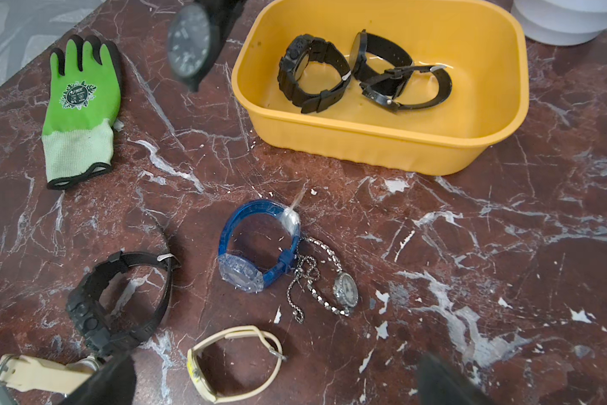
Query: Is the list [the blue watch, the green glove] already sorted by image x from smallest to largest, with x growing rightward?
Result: No
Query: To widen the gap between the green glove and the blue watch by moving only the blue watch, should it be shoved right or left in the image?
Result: Right
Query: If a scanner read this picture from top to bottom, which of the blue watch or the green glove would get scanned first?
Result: The green glove
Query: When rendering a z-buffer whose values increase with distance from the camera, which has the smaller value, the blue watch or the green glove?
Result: The blue watch
